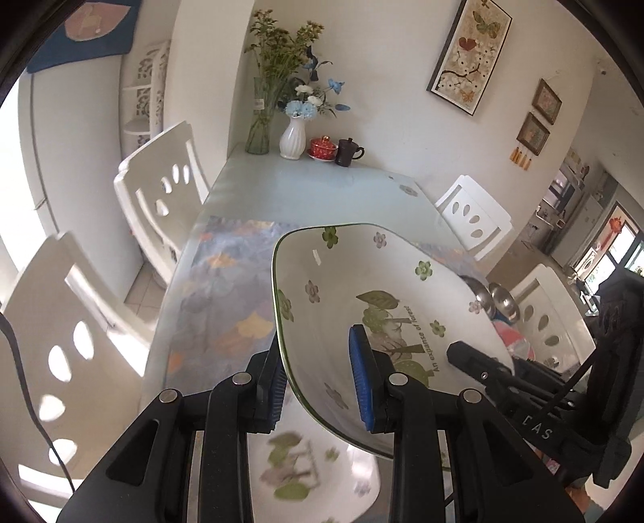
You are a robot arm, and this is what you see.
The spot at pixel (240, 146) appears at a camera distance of 80.3 centimeters.
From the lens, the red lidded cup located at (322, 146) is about 84.2 centimeters away.
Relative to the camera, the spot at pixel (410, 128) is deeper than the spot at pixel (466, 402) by 82.5 centimeters.
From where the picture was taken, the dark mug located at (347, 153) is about 88.0 centimeters away.
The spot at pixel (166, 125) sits 60.4 centimeters from the camera.
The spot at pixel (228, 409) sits 6.2 centimeters from the camera.
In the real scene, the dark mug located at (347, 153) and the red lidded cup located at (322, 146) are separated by 10.4 centimeters, point to point.
